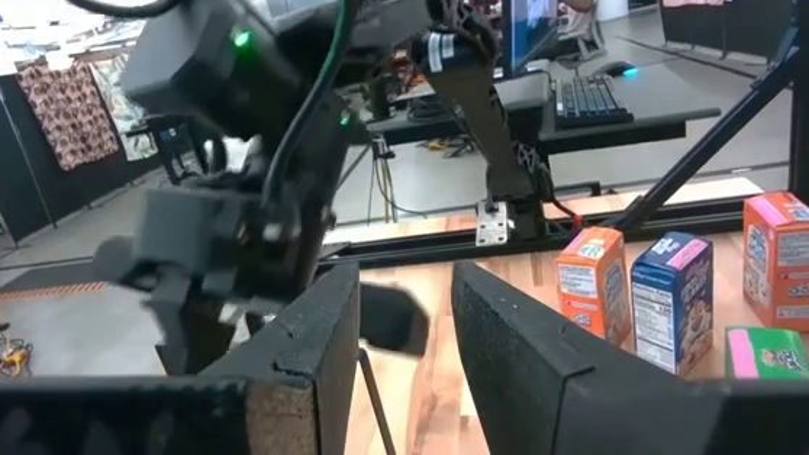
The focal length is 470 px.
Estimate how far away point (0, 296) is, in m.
3.634
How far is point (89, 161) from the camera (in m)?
5.317
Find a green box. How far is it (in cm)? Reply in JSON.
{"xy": [767, 352], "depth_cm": 30.8}
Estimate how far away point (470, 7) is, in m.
0.467
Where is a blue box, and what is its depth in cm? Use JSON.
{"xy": [673, 268], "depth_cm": 41.9}
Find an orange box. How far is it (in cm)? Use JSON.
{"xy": [783, 228], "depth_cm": 43.8}
